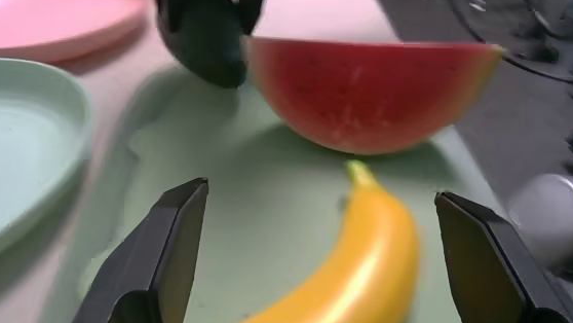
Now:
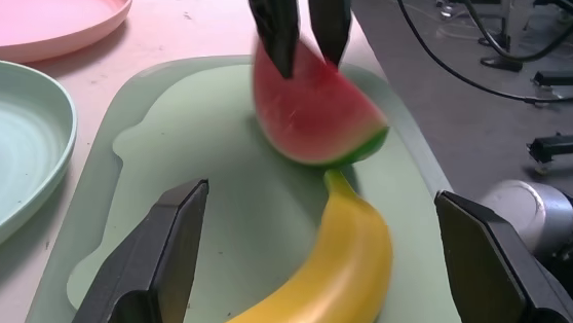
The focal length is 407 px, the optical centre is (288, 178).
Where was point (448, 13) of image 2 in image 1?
[478, 6]
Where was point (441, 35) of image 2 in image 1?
[473, 29]
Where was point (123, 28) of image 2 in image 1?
[144, 26]
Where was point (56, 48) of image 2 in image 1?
[77, 47]
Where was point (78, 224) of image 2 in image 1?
[93, 222]
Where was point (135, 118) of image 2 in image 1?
[152, 114]
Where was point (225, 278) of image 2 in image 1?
[241, 277]
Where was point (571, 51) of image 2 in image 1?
out of view
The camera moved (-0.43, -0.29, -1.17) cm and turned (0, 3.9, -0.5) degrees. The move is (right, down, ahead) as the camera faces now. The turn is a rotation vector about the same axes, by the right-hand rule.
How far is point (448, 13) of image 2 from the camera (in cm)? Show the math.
In image 1: (478, 6)
Lens distortion: small
Corrected for the turn = (478, 6) rotated by (0, -3.9, 0.5) degrees = (447, 12)
Shift in x = 447 - 448 = -1 px, too small to triangulate
Depth by eye ≈ 240.5 cm
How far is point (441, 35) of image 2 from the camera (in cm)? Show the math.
In image 1: (473, 29)
Lens distortion: small
Corrected for the turn = (473, 29) rotated by (0, -3.9, 0.5) degrees = (442, 35)
Shift in x = 442 - 441 = 1 px, too small to triangulate
Depth by eye ≈ 220.4 cm
